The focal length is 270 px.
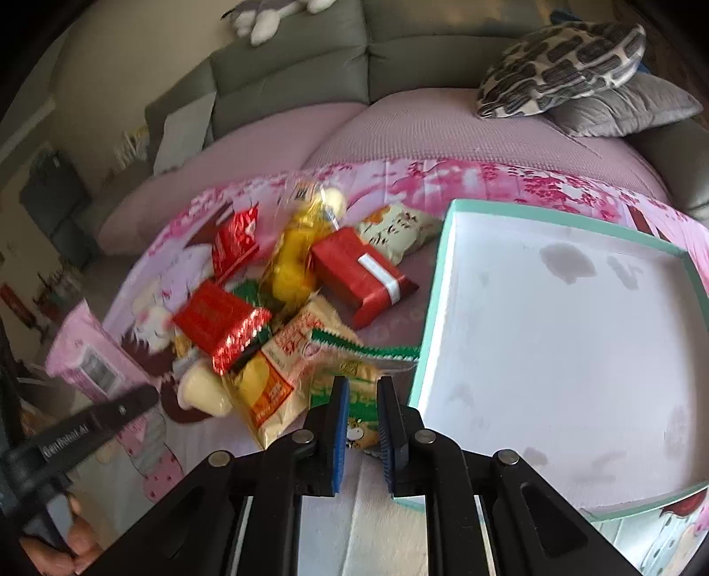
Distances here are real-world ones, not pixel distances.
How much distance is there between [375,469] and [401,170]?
33.2 centimetres

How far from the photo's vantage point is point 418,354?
151 mm

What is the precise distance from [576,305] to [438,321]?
115 millimetres

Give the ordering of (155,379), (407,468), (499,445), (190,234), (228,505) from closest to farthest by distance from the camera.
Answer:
(228,505) < (407,468) < (499,445) < (155,379) < (190,234)

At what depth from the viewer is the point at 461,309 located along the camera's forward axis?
7.42 inches

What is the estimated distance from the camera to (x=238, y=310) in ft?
0.659

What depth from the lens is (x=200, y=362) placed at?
0.188 m

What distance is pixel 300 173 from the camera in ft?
1.289

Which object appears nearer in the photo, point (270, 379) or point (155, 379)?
point (270, 379)

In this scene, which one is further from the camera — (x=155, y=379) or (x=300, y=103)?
(x=300, y=103)

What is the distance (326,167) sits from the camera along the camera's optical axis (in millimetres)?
377

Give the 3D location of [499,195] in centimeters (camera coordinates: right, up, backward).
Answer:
(15.2, 12.7, -24.8)

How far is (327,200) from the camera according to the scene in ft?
0.848

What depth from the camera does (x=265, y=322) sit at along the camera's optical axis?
0.202 metres

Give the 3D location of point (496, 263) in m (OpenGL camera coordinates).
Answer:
(0.112, 0.040, -0.200)

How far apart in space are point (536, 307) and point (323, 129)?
673 millimetres

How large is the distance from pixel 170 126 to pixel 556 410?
1.631 metres
